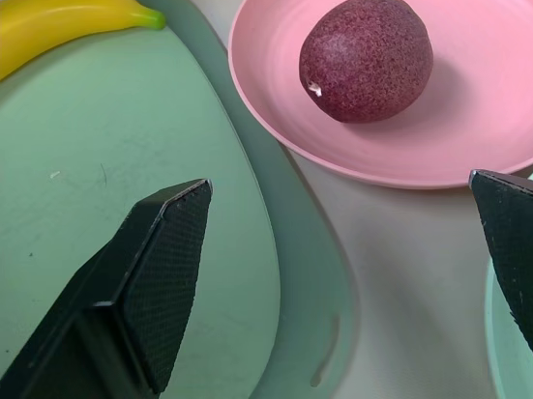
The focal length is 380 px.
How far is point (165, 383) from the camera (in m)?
0.069
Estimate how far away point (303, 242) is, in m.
0.172
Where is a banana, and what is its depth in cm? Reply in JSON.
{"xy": [44, 16], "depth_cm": 23.9}
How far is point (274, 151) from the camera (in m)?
0.198
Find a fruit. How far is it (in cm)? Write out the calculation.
Position in the image: (366, 60)
Opposite edges: (317, 103), (417, 16)
Apparent size = sqrt((417 - 317)**2 + (103 - 16)**2) = 133 px
True size ~ 6.1 cm
Depth = focal length * true size / apparent size = 380 * 6.1 / 133 = 17.4 cm
